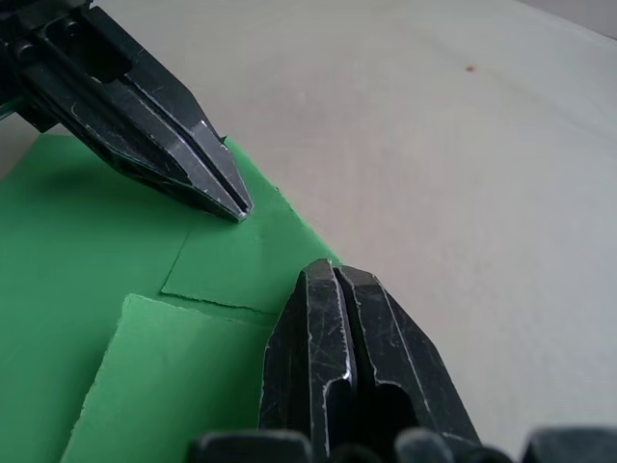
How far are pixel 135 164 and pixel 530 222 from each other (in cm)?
11.6

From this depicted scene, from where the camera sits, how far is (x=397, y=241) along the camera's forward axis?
0.113 m

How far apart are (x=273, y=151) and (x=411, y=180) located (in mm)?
50

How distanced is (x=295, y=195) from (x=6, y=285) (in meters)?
0.087

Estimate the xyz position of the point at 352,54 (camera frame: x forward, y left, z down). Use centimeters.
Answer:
(16.9, -1.9, -7.9)

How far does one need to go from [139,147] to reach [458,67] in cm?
13.0

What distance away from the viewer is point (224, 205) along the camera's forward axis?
0.110m

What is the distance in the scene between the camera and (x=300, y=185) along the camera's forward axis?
127mm

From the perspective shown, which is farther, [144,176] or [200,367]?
[144,176]

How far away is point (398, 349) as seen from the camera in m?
0.064

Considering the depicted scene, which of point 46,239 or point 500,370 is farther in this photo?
point 46,239

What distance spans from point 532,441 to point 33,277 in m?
0.121

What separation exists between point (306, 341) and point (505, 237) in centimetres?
7.6

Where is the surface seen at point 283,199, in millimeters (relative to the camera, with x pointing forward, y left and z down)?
(121, 8, -10)

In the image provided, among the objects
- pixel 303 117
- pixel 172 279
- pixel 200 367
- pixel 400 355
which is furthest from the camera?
pixel 303 117

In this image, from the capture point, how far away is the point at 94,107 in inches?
4.13

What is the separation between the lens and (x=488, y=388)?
0.283 feet

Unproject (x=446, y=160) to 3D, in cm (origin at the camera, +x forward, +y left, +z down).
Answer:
(12.9, -4.7, -2.4)

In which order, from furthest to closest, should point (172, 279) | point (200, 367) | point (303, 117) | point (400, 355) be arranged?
point (303, 117), point (172, 279), point (200, 367), point (400, 355)

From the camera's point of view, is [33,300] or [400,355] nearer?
[400,355]

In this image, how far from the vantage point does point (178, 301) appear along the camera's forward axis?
3.99 inches

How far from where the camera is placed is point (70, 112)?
0.102 meters

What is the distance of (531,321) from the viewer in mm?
95
